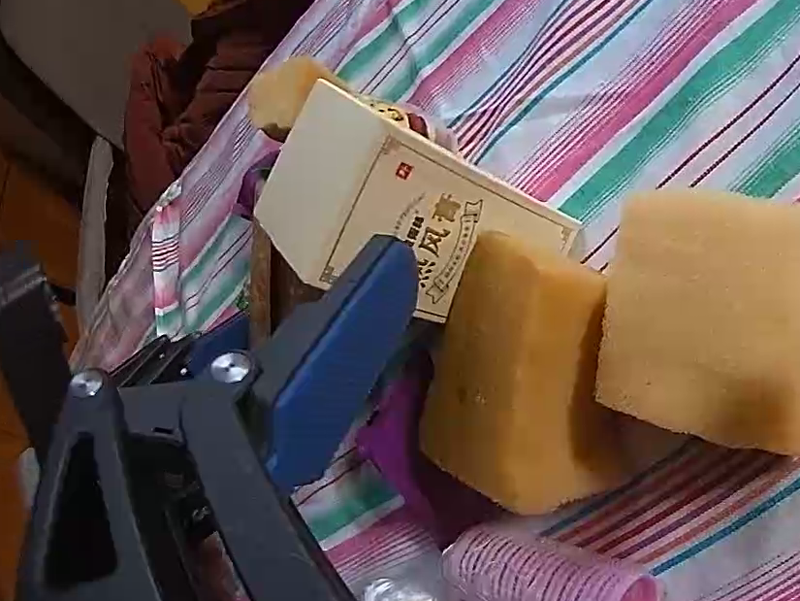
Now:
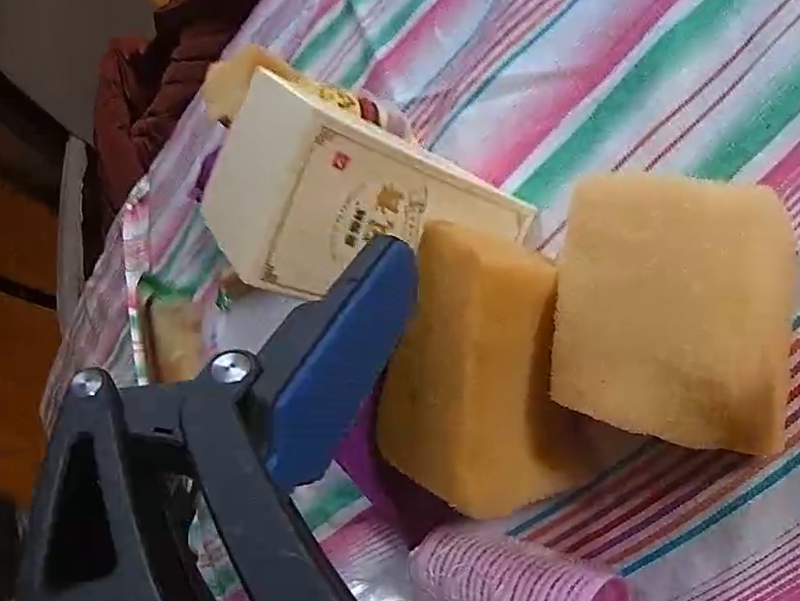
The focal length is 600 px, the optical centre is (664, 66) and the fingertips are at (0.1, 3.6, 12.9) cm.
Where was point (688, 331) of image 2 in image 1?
[729, 342]
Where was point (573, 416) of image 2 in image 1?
[616, 418]
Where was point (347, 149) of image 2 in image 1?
[411, 159]
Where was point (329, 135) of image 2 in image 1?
[394, 145]
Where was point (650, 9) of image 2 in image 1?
[694, 37]
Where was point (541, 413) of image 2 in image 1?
[583, 415]
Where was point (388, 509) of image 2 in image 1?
[422, 507]
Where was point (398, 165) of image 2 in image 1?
[456, 177]
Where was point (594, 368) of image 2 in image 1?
[640, 371]
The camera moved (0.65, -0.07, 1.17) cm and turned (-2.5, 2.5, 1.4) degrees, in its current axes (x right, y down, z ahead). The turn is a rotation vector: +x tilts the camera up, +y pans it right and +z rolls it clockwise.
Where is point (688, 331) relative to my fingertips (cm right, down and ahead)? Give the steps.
Same point in image 1: (729, 342)
Lens distortion: too large to triangulate
Estimated depth ~ 13.2 cm
Right of the camera ~ 0.6 cm
Down from the camera ~ 6.3 cm
From the fingertips = (right, down, depth) - fingertips = (0.6, 6.3, 13.2) - (0.1, 3.6, 12.9) = (0.5, 2.7, 0.3) cm
If I closed now, would that point be between the fingertips? no
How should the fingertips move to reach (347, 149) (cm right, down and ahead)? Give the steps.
Same point in image 1: (411, 159)
Lens distortion: too large to triangulate
Estimated depth ~ 14.1 cm
Right of the camera ~ -8.3 cm
Down from the camera ~ 2.2 cm
From the fingertips = (right, down, depth) - fingertips = (-8.3, 2.2, 14.1) - (0.1, 3.6, 12.9) = (-8.4, -1.4, 1.2) cm
If I closed now, would that point be between the fingertips? no
